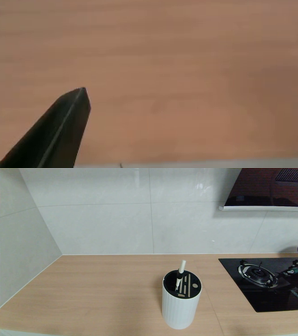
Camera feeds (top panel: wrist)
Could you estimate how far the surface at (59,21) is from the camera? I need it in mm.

about 725 millimetres

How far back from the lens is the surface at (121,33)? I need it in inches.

about 25.4 inches

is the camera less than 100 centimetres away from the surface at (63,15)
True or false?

true

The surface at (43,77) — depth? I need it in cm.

about 54.5 centimetres

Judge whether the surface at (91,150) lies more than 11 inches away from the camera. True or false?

true

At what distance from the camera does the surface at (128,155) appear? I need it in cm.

about 38.0 centimetres

